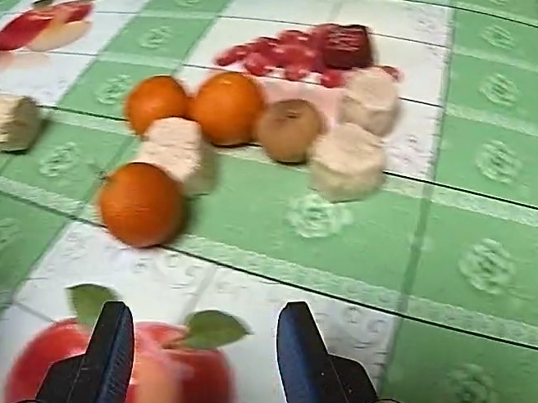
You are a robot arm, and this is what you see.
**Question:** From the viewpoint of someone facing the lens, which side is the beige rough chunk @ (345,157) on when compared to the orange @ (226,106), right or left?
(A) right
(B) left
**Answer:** (B)

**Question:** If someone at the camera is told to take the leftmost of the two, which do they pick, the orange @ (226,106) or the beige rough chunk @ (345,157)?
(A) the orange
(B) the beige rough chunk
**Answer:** (A)

